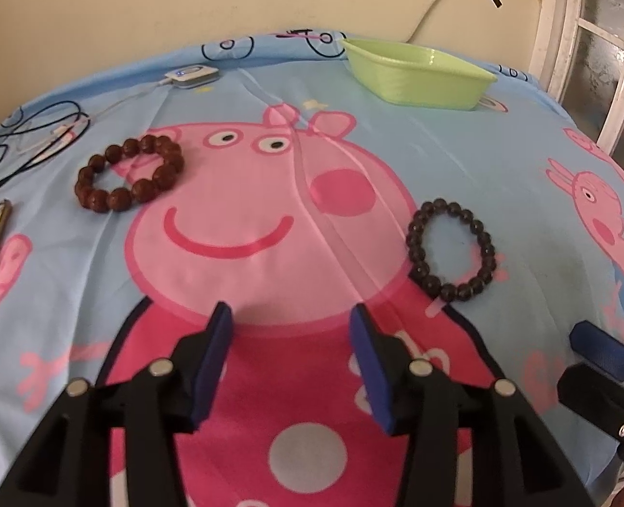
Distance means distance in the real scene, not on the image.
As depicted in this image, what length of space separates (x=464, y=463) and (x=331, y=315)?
0.091 metres

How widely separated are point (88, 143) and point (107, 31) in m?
0.266

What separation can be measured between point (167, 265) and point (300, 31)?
0.429 metres

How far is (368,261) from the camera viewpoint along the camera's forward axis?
0.490 feet

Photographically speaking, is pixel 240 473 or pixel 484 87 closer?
pixel 240 473

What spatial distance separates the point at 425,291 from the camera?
0.456 ft

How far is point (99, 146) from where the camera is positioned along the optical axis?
0.228 meters

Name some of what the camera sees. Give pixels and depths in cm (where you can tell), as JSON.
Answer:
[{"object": "dark bead bracelet", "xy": [451, 250]}, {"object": "reddish-brown bead bracelet", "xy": [130, 172]}, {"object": "light green tray", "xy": [418, 71], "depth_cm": 24.8}]

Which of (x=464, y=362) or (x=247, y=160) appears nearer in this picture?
(x=464, y=362)

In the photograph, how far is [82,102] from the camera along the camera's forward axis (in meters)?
0.325

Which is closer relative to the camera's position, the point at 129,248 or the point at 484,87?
the point at 129,248

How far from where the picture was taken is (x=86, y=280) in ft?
0.427

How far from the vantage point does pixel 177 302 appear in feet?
0.423

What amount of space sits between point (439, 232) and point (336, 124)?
5.52 inches

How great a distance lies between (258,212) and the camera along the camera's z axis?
170mm

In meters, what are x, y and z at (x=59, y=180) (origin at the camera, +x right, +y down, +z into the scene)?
(-0.226, -0.064, 0.189)

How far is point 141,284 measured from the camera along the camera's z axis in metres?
0.133

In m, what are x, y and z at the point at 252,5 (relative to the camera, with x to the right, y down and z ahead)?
(-0.086, -0.390, 0.340)
